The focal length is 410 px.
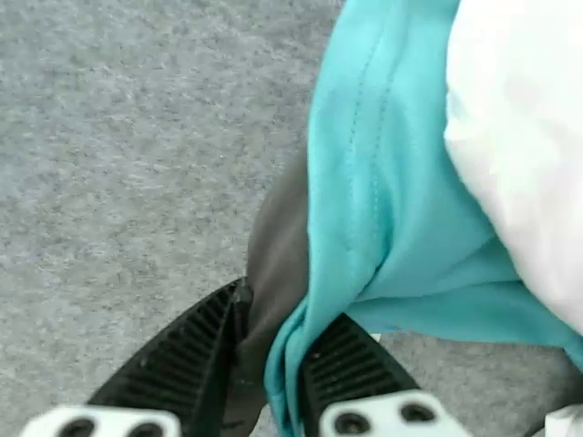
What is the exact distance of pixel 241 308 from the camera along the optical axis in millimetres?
112

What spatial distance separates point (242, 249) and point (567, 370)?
0.560 feet

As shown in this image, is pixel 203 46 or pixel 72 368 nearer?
pixel 203 46

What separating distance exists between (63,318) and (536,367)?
242 mm

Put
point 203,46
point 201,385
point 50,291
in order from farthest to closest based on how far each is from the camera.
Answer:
1. point 50,291
2. point 203,46
3. point 201,385

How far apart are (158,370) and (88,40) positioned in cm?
16.7

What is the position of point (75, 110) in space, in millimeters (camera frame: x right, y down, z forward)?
(-99, -50, 200)

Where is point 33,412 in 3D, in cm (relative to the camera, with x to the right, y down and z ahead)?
(-14.1, 11.3, 23.5)

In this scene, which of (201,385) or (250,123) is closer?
(201,385)

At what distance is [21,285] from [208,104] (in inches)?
5.40

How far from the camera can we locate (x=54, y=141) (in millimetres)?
203

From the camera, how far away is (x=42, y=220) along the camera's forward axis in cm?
20.8

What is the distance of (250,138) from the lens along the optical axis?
0.196 m

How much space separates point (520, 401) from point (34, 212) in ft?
0.857

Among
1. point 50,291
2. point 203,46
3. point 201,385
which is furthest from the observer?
point 50,291

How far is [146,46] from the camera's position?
19.1 cm

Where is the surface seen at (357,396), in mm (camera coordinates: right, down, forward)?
(15, 35, 80)

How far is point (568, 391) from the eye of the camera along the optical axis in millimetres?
206

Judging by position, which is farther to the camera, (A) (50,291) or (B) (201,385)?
(A) (50,291)

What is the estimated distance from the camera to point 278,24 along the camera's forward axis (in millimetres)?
185

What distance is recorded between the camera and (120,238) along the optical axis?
0.686 feet

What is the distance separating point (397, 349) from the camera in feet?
0.681

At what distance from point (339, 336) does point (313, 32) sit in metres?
0.140
